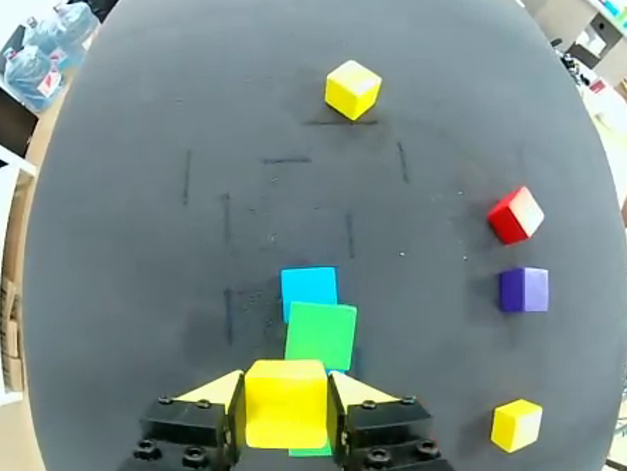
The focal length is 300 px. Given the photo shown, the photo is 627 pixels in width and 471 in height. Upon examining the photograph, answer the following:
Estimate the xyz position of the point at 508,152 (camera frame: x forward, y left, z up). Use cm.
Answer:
(22.8, -18.3, 8.1)

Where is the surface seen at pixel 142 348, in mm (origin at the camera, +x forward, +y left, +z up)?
(174, 120, -79)

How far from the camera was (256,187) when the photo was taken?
8.12 inches

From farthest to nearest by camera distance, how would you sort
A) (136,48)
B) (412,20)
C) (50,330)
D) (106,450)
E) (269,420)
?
(412,20)
(136,48)
(50,330)
(106,450)
(269,420)

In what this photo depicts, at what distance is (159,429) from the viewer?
5.6 cm

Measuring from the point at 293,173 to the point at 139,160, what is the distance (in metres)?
0.128

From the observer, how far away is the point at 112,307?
18.0 cm

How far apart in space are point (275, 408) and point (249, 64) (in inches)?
10.42

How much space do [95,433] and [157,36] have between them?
405 millimetres

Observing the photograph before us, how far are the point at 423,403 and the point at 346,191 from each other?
16.0 cm

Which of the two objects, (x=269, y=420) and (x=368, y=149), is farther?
(x=368, y=149)

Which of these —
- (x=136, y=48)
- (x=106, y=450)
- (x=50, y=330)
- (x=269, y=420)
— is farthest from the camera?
(x=136, y=48)

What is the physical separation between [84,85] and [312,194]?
0.295 metres

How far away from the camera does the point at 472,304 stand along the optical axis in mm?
193

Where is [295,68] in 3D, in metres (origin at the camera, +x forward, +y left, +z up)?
(0.235, 0.013, 0.149)

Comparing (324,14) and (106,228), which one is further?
(324,14)

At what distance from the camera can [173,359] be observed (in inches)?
6.87

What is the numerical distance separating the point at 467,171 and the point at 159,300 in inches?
10.08

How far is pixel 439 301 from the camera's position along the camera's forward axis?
7.59 inches

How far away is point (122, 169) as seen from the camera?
20.7 cm

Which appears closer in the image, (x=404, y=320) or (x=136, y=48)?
(x=404, y=320)

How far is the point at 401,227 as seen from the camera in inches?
8.03

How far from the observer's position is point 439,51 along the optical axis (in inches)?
9.99
